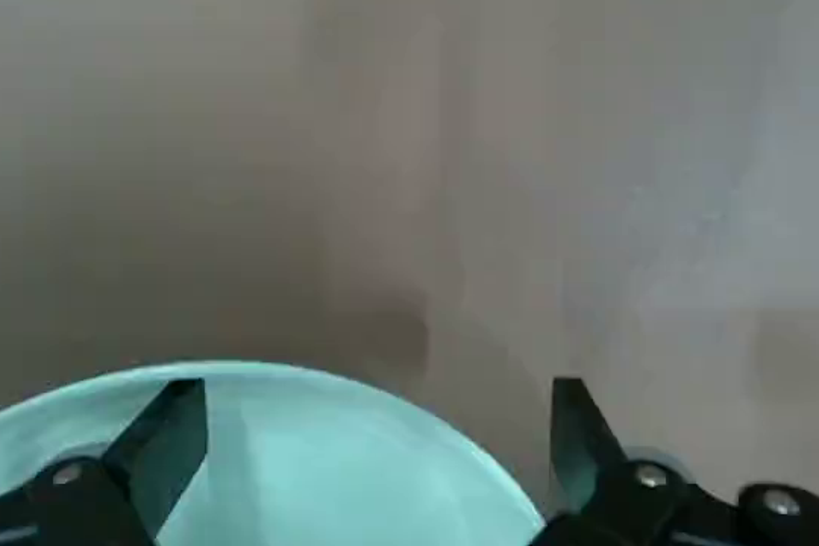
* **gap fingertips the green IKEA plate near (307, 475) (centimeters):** 3.0
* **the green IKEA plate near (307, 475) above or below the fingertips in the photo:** below
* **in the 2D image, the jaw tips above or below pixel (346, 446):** above
